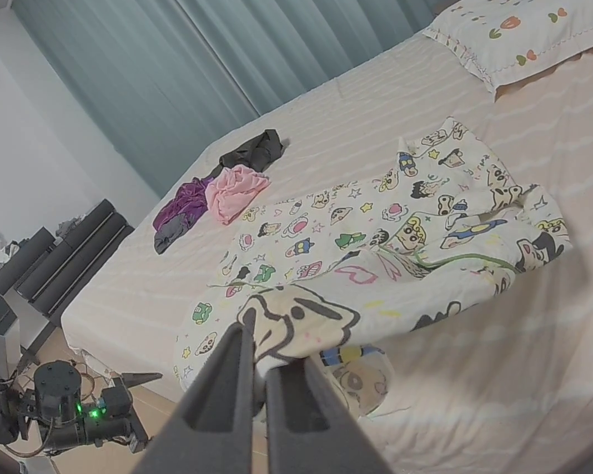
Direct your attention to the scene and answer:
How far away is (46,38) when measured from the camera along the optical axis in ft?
5.39

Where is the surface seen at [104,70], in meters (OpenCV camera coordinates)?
(-1.639, -1.380, 1.834)

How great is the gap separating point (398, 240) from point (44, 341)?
3118mm

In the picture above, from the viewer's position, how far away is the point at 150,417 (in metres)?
0.96

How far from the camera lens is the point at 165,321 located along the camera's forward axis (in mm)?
594

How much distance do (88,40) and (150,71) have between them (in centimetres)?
72.1

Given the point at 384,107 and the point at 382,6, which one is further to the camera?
the point at 382,6

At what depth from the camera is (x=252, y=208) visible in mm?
728

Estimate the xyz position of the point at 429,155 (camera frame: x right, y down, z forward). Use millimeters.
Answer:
(244, -137, 491)

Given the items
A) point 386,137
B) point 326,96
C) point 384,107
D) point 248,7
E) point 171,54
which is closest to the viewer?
point 386,137

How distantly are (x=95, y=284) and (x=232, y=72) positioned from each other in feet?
5.07

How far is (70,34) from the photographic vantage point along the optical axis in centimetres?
160.2

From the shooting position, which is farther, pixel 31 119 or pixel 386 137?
pixel 31 119

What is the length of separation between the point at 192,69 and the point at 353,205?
1834mm

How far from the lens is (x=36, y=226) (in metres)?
2.00

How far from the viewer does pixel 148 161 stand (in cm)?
249.3

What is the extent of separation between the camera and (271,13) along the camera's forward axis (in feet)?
4.49

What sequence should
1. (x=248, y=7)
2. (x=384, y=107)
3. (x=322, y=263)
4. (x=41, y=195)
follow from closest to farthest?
(x=322, y=263)
(x=384, y=107)
(x=248, y=7)
(x=41, y=195)

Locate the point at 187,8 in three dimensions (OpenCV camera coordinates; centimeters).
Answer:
(-68.6, -147.5, 140.1)

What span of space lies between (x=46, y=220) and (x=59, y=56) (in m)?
1.60

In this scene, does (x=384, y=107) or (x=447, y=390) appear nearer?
(x=447, y=390)

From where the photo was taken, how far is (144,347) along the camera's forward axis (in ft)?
1.87

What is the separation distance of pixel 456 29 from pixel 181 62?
1787 millimetres
